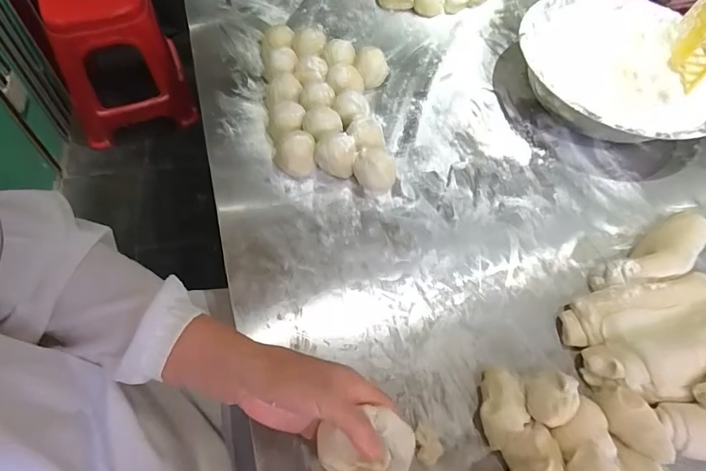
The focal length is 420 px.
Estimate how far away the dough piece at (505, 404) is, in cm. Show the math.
Opposite edges: (483, 372), (502, 448)
Actual size ≈ 7.6 cm
Size in pixels = √((502 − 483)² + (448 − 372)²) = 78 px
Depth = focal length × actual size / size in pixels = 420 × 7.6 / 78 = 40.9 cm
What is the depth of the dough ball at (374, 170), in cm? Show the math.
Opposite edges: (374, 148), (374, 193)
Actual size ≈ 5.7 cm
Size in pixels = 193 − 148 = 45 px
Depth = focal length × actual size / size in pixels = 420 × 5.7 / 45 = 53.2 cm
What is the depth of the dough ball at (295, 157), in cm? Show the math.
Opposite edges: (295, 130), (295, 179)
Actual size ≈ 6.2 cm
Size in pixels = 179 − 130 = 49 px
Depth = focal length × actual size / size in pixels = 420 × 6.2 / 49 = 53.1 cm
